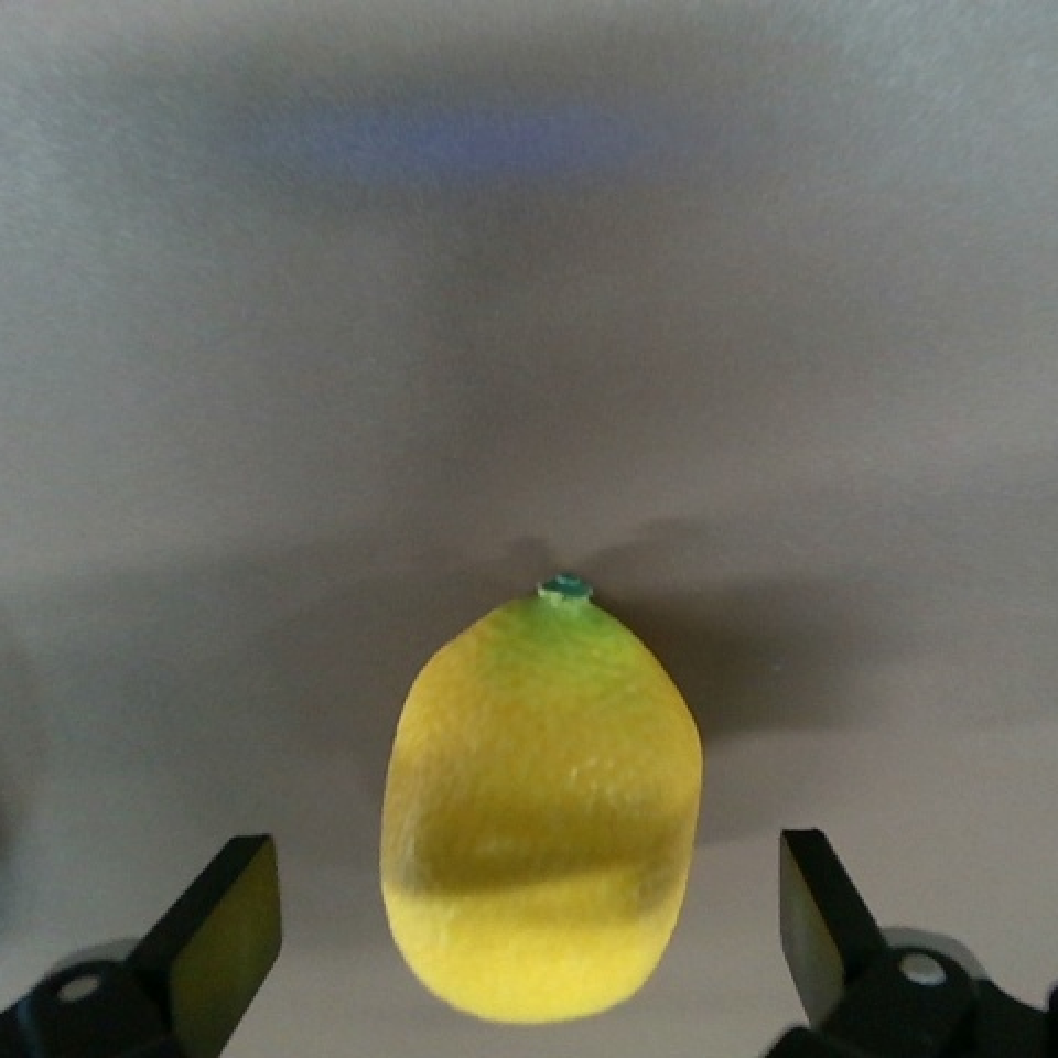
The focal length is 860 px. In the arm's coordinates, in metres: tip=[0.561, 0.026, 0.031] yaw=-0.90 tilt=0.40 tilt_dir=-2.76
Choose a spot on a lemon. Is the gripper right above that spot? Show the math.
Lemon: at (545, 770)
Where the gripper would land: (531, 842)
Error right in the picture ≈ 0.005 m
Error up in the picture ≈ 0.027 m
Picture right, in the arm's axes = (cos(yaw), sin(yaw)) = (cos(-0.90), sin(-0.90)) = (0.622, -0.783)
Picture up, in the arm's axes = (-sin(yaw), cos(yaw)) = (0.783, 0.622)
Move = error right * picture right + error up * picture up = 0.005 * (0.622, -0.783) + 0.027 * (0.783, 0.622) = (0.024, 0.013) m
New position = tip + move = (0.561, 0.026) + (0.024, 0.013) = (0.585, 0.039) m
Distance to move = sqrt(0.024^2 + 0.013^2) = 0.027 m
Lined up (within 0.02 m)? 0.027 >= 0.02, so no
